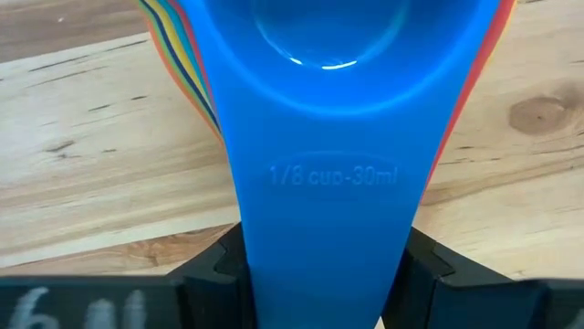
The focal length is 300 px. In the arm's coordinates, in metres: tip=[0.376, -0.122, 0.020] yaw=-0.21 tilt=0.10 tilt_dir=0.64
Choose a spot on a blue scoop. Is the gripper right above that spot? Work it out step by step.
Blue scoop: pixel (338, 72)
Spot straight below the gripper: (321, 218)
Error right in the picture ~ -0.004 m
Error up in the picture ~ 0.049 m
Picture right, in the arm's axes = (cos(yaw), sin(yaw)) = (cos(-0.21), sin(-0.21)) = (0.978, -0.208)
Picture up, in the arm's axes = (-sin(yaw), cos(yaw)) = (0.208, 0.978)
Move = error right * picture right + error up * picture up = -0.004 * (0.978, -0.208) + 0.049 * (0.208, 0.978) = (0.006, 0.049) m
Goal = tip + move = (0.376, -0.122) + (0.006, 0.049) = (0.382, -0.073) m
Distance to move = sqrt(0.006**2 + 0.049**2) = 0.049 m
Lined up (within 0.02 m)? 0.049 >= 0.02, so no
